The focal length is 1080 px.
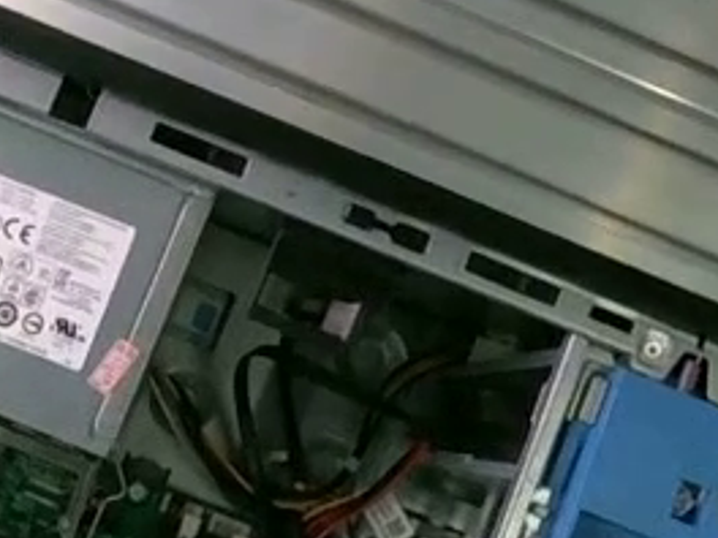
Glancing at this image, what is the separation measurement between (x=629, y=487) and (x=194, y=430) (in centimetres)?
18.4

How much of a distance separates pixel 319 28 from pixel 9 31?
21.8 centimetres

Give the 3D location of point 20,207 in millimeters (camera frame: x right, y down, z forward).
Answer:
(-94, -17, 289)

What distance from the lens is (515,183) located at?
49.2cm

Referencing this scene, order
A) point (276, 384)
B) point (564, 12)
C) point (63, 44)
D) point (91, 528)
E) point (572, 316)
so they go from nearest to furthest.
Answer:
point (63, 44) → point (572, 316) → point (91, 528) → point (276, 384) → point (564, 12)

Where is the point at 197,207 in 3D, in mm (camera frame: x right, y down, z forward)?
(-45, -17, 299)

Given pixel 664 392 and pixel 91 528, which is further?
pixel 91 528

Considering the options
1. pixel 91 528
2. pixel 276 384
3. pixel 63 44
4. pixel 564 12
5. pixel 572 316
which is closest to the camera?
pixel 63 44

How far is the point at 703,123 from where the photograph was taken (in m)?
0.51

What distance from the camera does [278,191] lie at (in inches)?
11.58

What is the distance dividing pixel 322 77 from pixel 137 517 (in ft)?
0.68

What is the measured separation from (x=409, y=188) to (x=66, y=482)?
0.20 metres

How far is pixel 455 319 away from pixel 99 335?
0.20 meters

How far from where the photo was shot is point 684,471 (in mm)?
303

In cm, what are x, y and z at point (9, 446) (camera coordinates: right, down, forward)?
(-14.0, 7.1, 41.4)

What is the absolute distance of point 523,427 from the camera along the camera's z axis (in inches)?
13.19

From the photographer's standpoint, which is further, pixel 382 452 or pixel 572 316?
pixel 382 452

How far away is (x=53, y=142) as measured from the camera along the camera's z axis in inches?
11.51

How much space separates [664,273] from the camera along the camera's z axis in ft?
1.64

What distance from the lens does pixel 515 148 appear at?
1.621 ft

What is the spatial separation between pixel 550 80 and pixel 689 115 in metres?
0.07

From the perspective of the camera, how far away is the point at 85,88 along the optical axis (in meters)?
0.29

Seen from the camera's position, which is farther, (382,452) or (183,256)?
(382,452)
